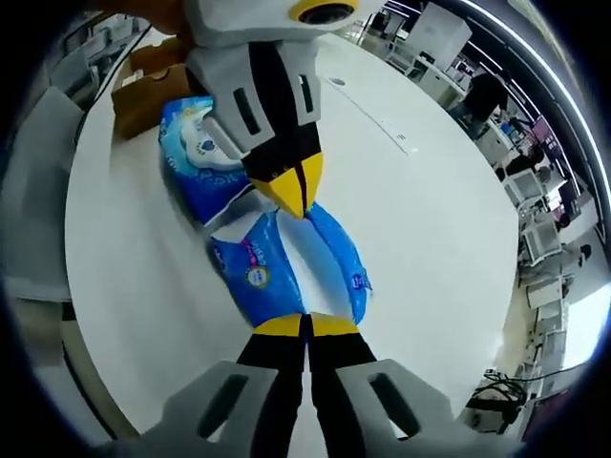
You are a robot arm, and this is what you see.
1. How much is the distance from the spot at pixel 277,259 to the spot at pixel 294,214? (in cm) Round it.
From the spot at pixel 277,259 to the spot at pixel 294,214 it is 3 centimetres.
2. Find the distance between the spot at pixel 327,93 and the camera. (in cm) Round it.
From the viewpoint of this photo, the spot at pixel 327,93 is 35 centimetres away.
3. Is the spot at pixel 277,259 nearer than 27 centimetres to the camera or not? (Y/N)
Y.
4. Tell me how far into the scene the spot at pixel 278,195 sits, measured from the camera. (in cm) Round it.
The spot at pixel 278,195 sits 12 centimetres from the camera.
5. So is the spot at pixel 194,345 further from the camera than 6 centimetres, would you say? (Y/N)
Y.
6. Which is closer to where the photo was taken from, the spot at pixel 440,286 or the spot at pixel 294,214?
Between the spot at pixel 440,286 and the spot at pixel 294,214, the lens is nearest to the spot at pixel 294,214.
